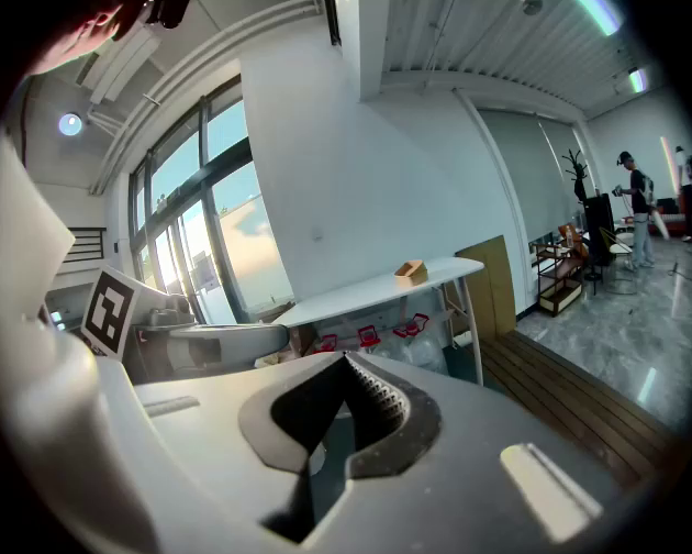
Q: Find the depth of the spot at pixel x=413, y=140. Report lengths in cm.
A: 117.0 cm.
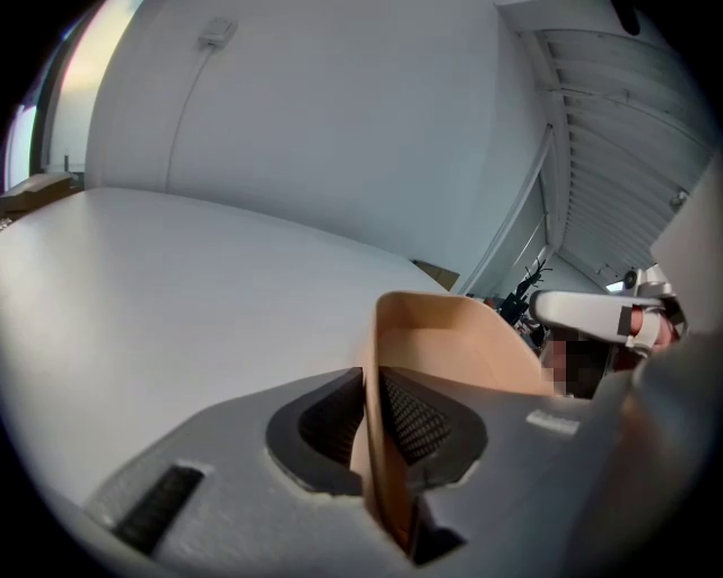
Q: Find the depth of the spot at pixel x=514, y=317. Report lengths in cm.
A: 238.1 cm.
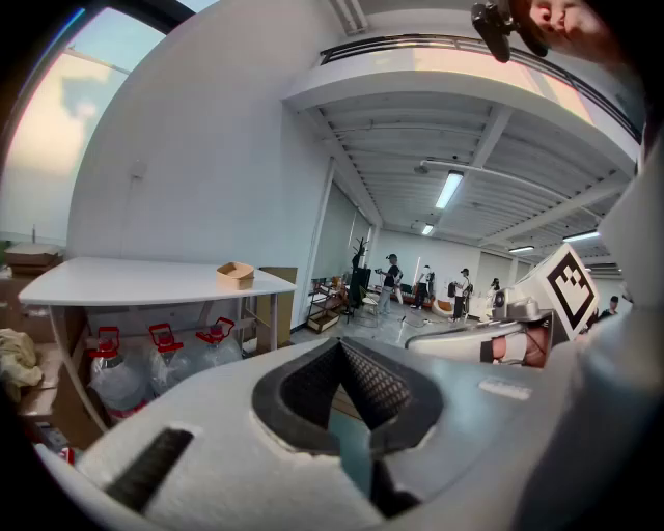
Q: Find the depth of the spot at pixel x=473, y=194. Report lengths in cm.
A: 210.3 cm.
